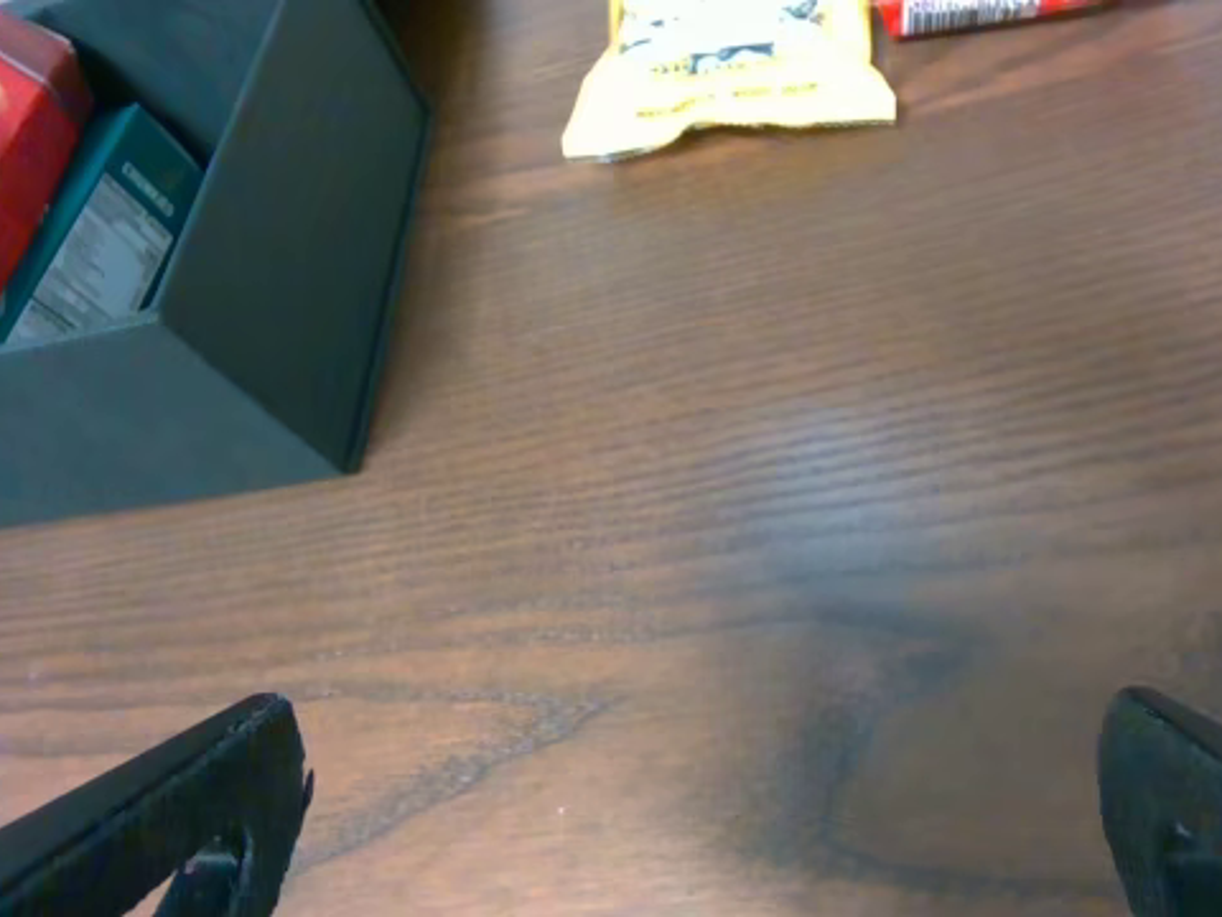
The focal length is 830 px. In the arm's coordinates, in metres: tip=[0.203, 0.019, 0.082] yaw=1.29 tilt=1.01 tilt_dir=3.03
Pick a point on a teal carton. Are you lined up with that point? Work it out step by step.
Teal carton: pixel (80, 284)
Going straight down, the gripper lands at: (801, 855)
Error right in the picture: about -0.242 m
Error up in the picture: about 0.185 m
Picture right, in the arm's axes = (cos(yaw), sin(yaw)) = (cos(1.29), sin(1.29)) = (0.277, 0.961)
Picture up, in the arm's axes = (-sin(yaw), cos(yaw)) = (-0.961, 0.277)
Move = error right * picture right + error up * picture up = -0.242 * (0.277, 0.961) + 0.185 * (-0.961, 0.277) = (-0.245, -0.181) m
Target = tip + move = (0.203, 0.019) + (-0.245, -0.181) = (-0.042, -0.162) m
Length of the move = sqrt((-0.245)^2 + (-0.181)^2) = 0.305 m
Lined up (within 0.02 m)? 0.305 >= 0.02, so no
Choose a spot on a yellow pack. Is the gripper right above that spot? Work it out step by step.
Yellow pack: pixel (714, 62)
Going straight down, the gripper lands at: (801, 855)
Error right in the picture: about -0.010 m
Error up in the picture: about 0.237 m
Picture right, in the arm's axes = (cos(yaw), sin(yaw)) = (cos(1.29), sin(1.29)) = (0.277, 0.961)
Picture up, in the arm's axes = (-sin(yaw), cos(yaw)) = (-0.961, 0.277)
Move = error right * picture right + error up * picture up = -0.010 * (0.277, 0.961) + 0.237 * (-0.961, 0.277) = (-0.231, 0.056) m
Target = tip + move = (0.203, 0.019) + (-0.231, 0.056) = (-0.028, 0.075) m
Length of the move = sqrt((-0.231)^2 + 0.056^2) = 0.238 m
Lined up (within 0.02 m)? 0.238 >= 0.02, so no
